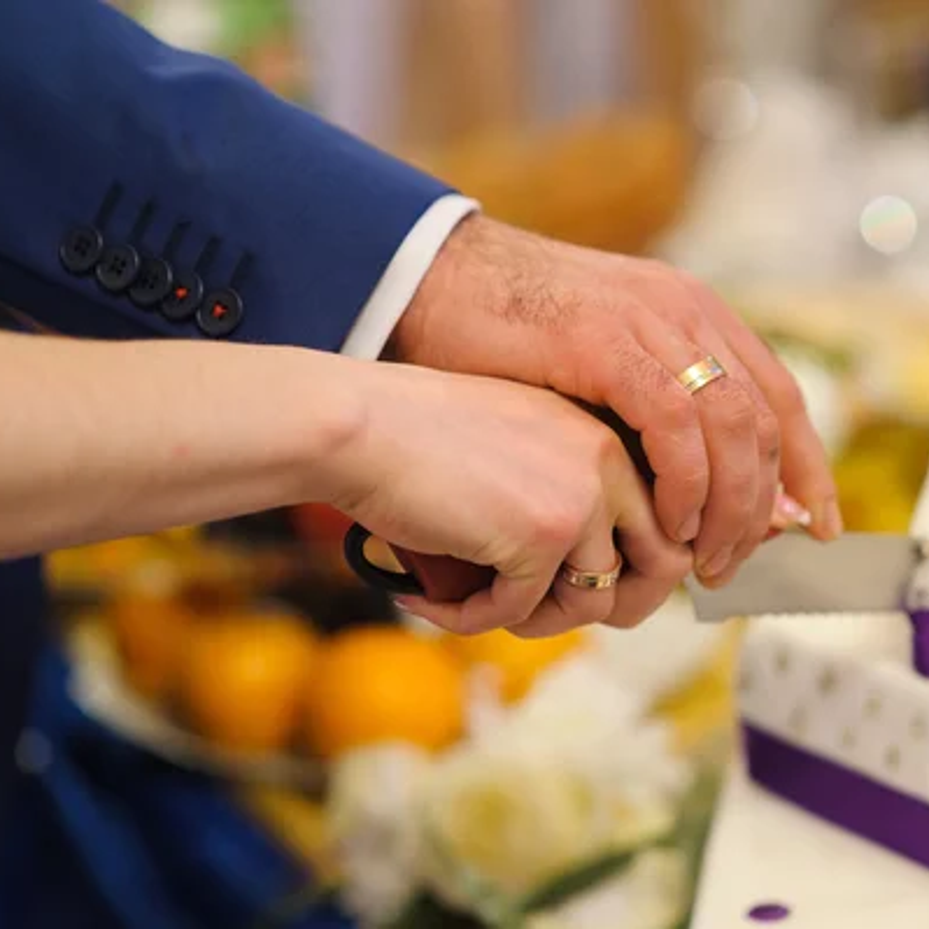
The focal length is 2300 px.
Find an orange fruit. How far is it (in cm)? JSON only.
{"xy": [383, 692], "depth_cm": 110.4}
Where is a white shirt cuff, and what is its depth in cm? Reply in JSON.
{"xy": [403, 275], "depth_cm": 84.5}
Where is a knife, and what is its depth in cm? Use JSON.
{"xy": [816, 578], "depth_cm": 82.4}
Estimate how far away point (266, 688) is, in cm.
113.6
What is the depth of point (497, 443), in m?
0.755
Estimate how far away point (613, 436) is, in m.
0.778
